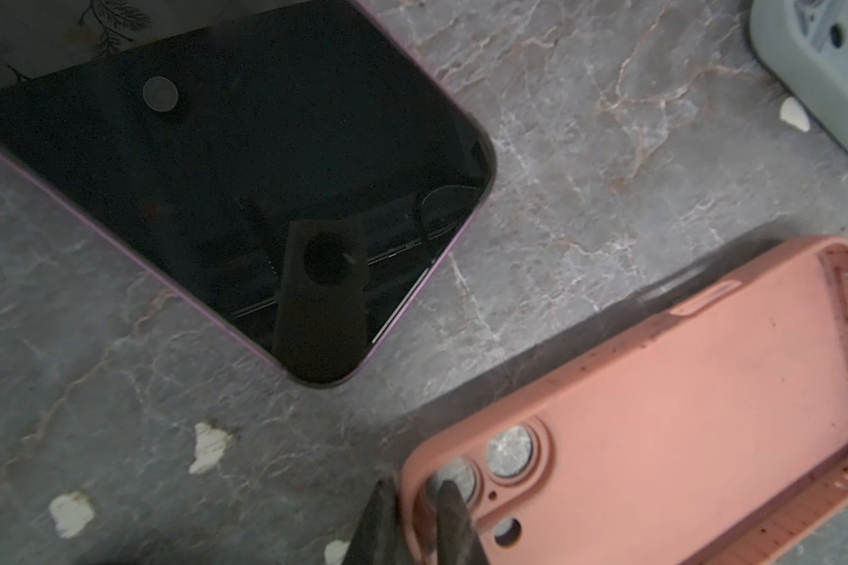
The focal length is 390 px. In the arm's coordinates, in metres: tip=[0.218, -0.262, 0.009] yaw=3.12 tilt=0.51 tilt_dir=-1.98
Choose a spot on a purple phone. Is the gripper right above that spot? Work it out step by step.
Purple phone: at (177, 72)
Going straight down, the gripper lands at: (407, 500)
Offset right in the image ≈ -0.050 m
Offset up in the image ≈ 0.090 m
Image right, in the arm's axes = (cos(yaw), sin(yaw)) = (cos(3.12), sin(3.12)) = (-1.000, 0.022)
Image up, in the arm's axes = (-sin(yaw), cos(yaw)) = (-0.022, -1.000)
Move = offset right × image right + offset up × image up = -0.050 × (-1.000, 0.022) + 0.090 × (-0.022, -1.000) = (0.048, -0.091) m
Target = tip + move = (0.218, -0.262) + (0.048, -0.091) = (0.266, -0.353) m
Distance to move = √(0.048² + (-0.091)²) = 0.103 m
Lined up (within 0.02 m)? 0.103 ≥ 0.02, so no
